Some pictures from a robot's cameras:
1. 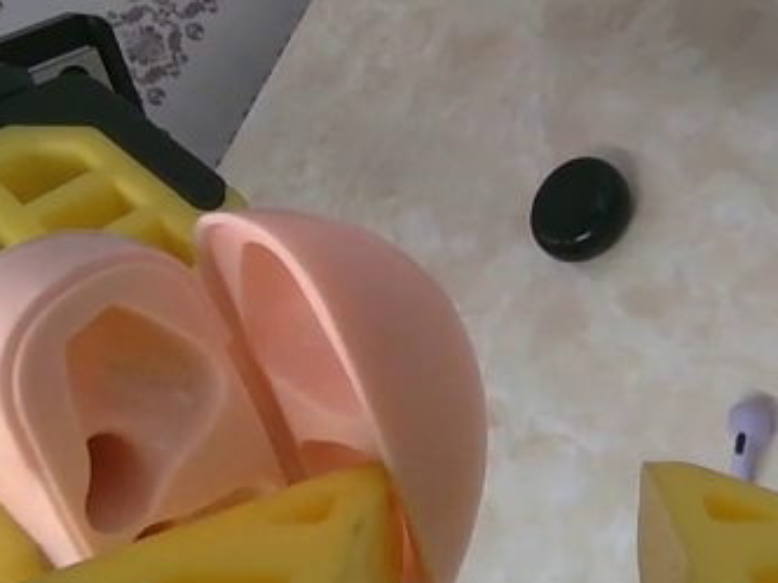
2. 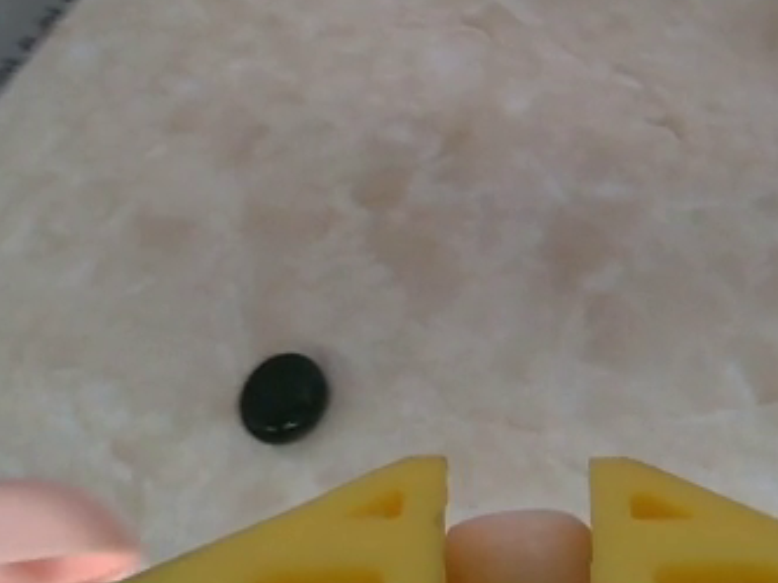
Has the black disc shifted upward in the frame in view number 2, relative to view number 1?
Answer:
no
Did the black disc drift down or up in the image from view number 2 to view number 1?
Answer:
up
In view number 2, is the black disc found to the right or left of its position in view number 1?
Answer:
left
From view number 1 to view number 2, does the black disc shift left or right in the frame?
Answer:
left
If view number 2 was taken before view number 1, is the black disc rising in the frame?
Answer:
yes
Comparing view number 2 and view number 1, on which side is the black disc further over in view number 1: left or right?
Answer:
right
